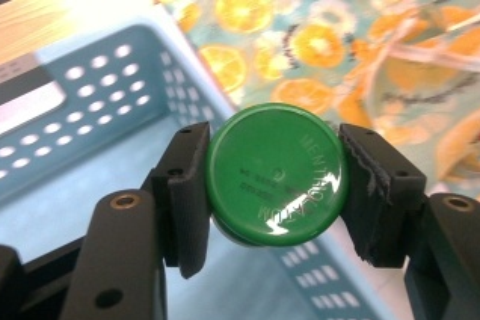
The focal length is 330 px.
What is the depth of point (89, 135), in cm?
23.0
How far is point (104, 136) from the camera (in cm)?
24.0
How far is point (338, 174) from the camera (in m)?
0.082
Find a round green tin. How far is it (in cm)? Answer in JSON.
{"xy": [275, 175], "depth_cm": 8.1}
